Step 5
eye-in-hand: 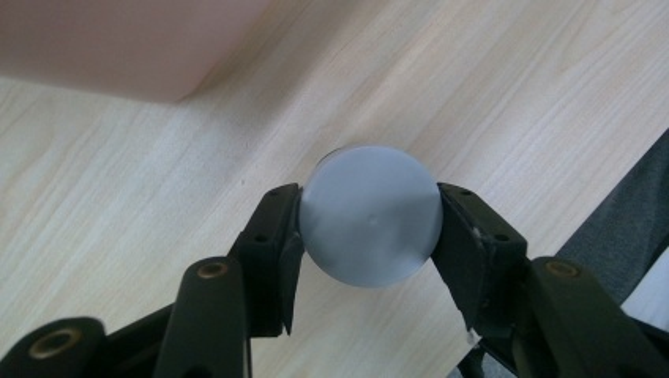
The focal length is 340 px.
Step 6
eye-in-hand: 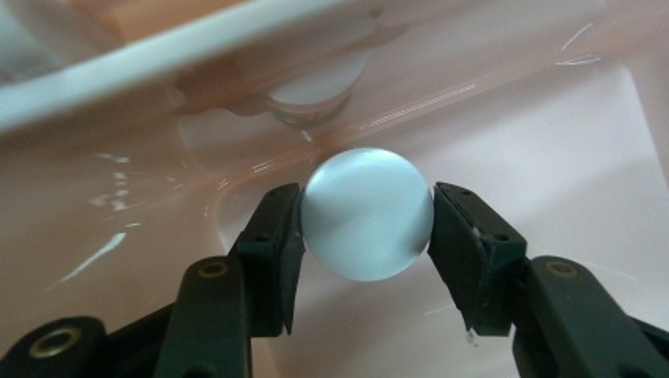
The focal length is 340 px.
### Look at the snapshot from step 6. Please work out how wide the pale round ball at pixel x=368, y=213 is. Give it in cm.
3.7 centimetres

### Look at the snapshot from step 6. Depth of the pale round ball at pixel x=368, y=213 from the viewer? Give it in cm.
9.6 centimetres

